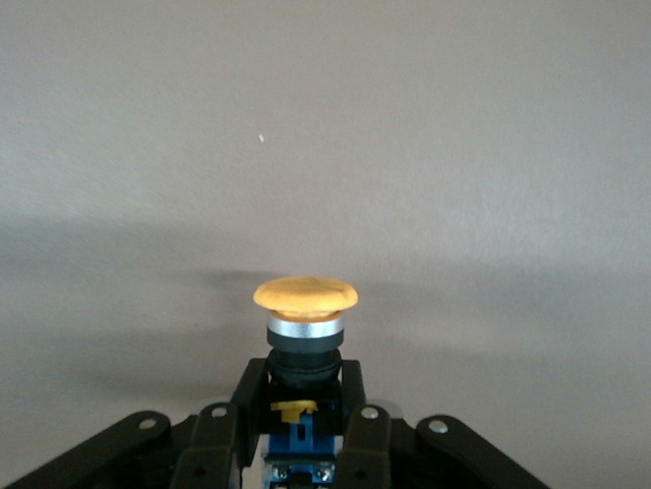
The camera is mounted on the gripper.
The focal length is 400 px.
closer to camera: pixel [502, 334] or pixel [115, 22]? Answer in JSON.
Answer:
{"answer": "pixel [115, 22]"}
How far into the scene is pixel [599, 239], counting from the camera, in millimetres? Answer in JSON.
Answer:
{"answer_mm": 241}
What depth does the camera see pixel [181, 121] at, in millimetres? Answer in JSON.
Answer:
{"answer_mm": 211}
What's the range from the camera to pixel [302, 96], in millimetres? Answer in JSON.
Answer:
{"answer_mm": 217}
